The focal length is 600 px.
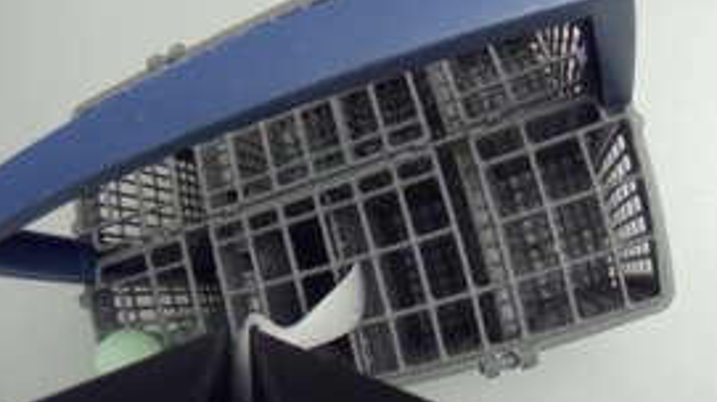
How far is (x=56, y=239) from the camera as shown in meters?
0.22

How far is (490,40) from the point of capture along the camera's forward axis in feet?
0.36

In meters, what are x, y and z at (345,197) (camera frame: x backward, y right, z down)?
(-0.211, -0.005, -0.001)

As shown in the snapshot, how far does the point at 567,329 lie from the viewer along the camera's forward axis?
0.18 m

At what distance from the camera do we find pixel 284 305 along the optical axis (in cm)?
21.5

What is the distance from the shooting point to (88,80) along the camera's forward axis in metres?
0.41

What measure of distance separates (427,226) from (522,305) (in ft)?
0.14

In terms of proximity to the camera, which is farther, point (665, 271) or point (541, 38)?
point (541, 38)

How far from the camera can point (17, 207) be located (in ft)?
0.43

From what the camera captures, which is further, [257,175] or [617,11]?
[257,175]

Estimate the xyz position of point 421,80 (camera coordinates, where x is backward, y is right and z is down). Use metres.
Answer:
(-0.215, 0.024, -0.043)

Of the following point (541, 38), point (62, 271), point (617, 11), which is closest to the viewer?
point (617, 11)

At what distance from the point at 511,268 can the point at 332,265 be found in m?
0.06

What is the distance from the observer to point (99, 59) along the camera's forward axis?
0.41m

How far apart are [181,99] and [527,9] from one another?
71mm

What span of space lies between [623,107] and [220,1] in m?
0.29

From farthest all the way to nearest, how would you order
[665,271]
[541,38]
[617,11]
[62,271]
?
[62,271] → [541,38] → [665,271] → [617,11]

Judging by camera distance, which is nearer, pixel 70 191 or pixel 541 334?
pixel 70 191

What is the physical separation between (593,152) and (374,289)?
3.43 inches

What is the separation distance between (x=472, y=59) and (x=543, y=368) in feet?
0.55

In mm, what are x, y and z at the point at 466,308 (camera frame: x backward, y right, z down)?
(-197, 37, 35)

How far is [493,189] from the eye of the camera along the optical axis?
0.20 m

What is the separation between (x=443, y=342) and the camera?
0.624 feet
